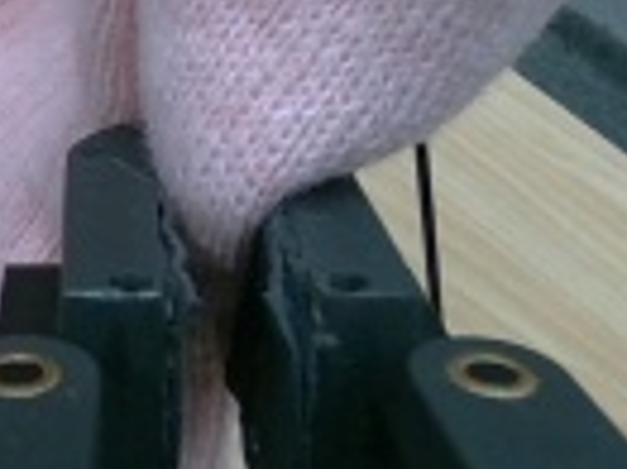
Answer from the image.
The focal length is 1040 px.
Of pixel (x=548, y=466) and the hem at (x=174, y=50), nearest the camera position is pixel (x=548, y=466).
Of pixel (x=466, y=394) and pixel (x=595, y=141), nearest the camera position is pixel (x=466, y=394).
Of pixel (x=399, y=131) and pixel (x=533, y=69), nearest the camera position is pixel (x=399, y=131).
